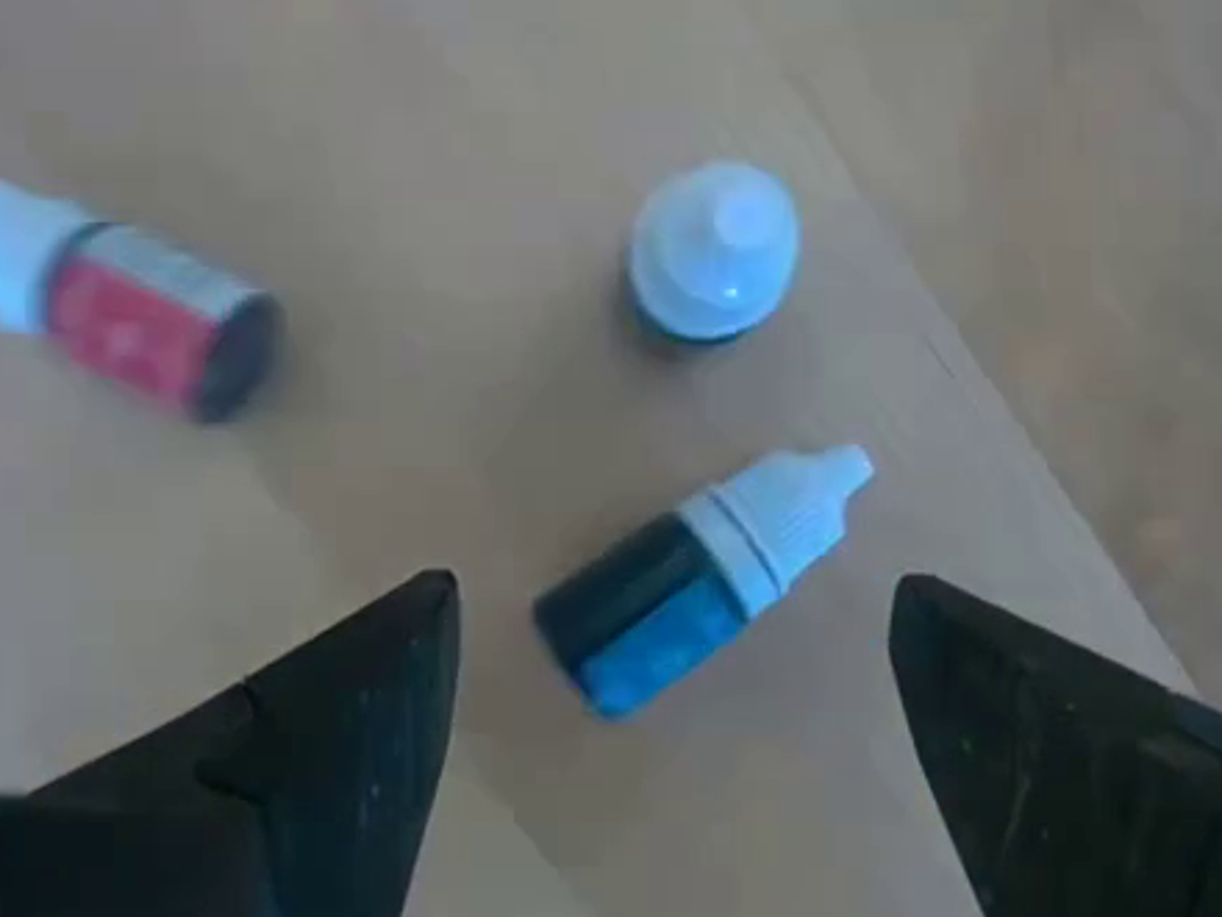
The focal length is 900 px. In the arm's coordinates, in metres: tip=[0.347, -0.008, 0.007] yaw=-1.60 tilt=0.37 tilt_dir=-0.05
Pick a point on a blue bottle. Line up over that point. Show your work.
Blue bottle: pixel (692, 573)
Where the gripper would land: (684, 622)
Offset right in the image ≈ 0.001 m
Offset up in the image ≈ 0.007 m
Image right, in the arm's axes = (cos(yaw), sin(yaw)) = (cos(-1.60), sin(-1.60)) = (-0.029, -1.000)
Image up, in the arm's axes = (-sin(yaw), cos(yaw)) = (1.000, -0.029)
Move = offset right × image right + offset up × image up = 0.001 × (-0.029, -1.000) + 0.007 × (1.000, -0.029) = (0.007, -0.001) m
New position = tip + move = (0.347, -0.008) + (0.007, -0.001) = (0.354, -0.009) m
Distance to move = √(0.007² + (-0.001)²) = 0.007 m
Lined up before moving (within 0.02 m)? 0.007 < 0.02, so yes
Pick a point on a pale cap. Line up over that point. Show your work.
Pale cap: pixel (706, 251)
Where the gripper would land: (684, 622)
Offset right in the image ≈ 0.002 m
Offset up in the image ≈ 0.045 m
Image right, in the arm's axes = (cos(yaw), sin(yaw)) = (cos(-1.60), sin(-1.60)) = (-0.029, -1.000)
Image up, in the arm's axes = (-sin(yaw), cos(yaw)) = (1.000, -0.029)
Move = offset right × image right + offset up × image up = 0.002 × (-0.029, -1.000) + 0.045 × (1.000, -0.029) = (0.045, -0.003) m
New position = tip + move = (0.347, -0.008) + (0.045, -0.003) = (0.392, -0.011) m
Distance to move = √(0.045² + (-0.003)²) = 0.045 m
Lined up before moving (within 0.02 m)? 0.045 ≥ 0.02, so no
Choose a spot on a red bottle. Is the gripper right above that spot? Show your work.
Red bottle: pixel (90, 270)
Where the gripper would land: (684, 622)
Offset right in the image ≈ -0.074 m
Offset up in the image ≈ 0.044 m
Image right, in the arm's axes = (cos(yaw), sin(yaw)) = (cos(-1.60), sin(-1.60)) = (-0.029, -1.000)
Image up, in the arm's axes = (-sin(yaw), cos(yaw)) = (1.000, -0.029)
Move = offset right × image right + offset up × image up = -0.074 × (-0.029, -1.000) + 0.044 × (1.000, -0.029) = (0.046, 0.073) m
New position = tip + move = (0.347, -0.008) + (0.046, 0.073) = (0.393, 0.065) m
Distance to move = √(0.046² + 0.073²) = 0.086 m
Lined up (within 0.02 m)? 0.086 ≥ 0.02, so no
